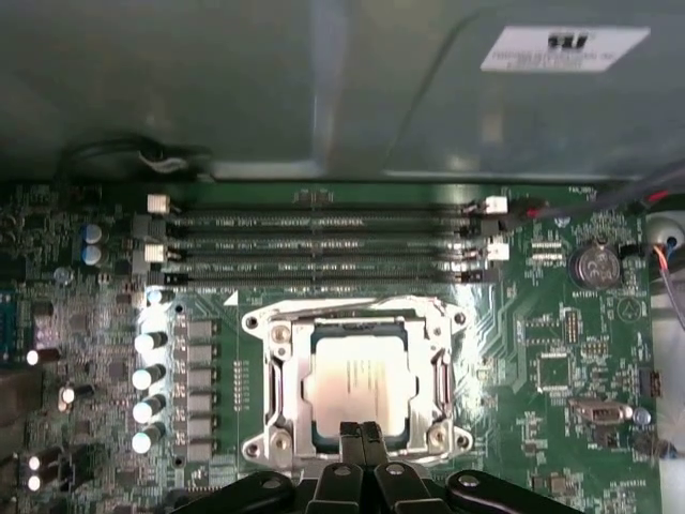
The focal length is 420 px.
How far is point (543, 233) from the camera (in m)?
0.201
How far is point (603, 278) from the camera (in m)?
0.195
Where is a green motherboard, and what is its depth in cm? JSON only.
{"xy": [557, 322], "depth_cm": 19.8}
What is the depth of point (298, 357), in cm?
18.1
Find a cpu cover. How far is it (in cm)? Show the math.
Position in the image: (359, 311)
Edges: (262, 389), (454, 382)
Size in the image = sqrt((454 - 262)^2 + (389 - 382)^2) = 192 px
Physical size ≈ 8.4 cm
Depth = focal length * physical size / size in the image = 420 * 8.4 / 192 = 18.4 cm
